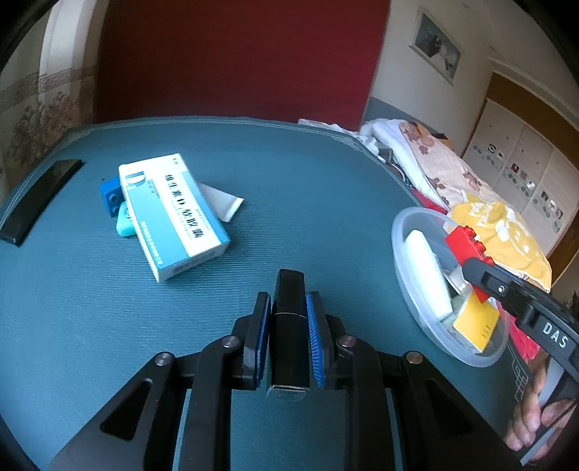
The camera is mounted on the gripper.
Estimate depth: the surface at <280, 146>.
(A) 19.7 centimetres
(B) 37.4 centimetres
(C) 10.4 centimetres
B
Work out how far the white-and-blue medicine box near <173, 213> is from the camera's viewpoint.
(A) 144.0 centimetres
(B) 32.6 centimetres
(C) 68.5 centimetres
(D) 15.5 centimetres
D
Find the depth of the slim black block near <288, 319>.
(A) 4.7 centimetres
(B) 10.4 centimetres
B
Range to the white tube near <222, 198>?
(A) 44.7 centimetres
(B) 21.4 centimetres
B
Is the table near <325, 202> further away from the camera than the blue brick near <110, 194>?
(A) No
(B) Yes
B
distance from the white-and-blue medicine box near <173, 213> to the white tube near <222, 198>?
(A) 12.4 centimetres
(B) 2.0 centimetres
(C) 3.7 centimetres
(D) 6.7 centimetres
D
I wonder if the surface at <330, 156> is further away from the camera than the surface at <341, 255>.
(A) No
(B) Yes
B
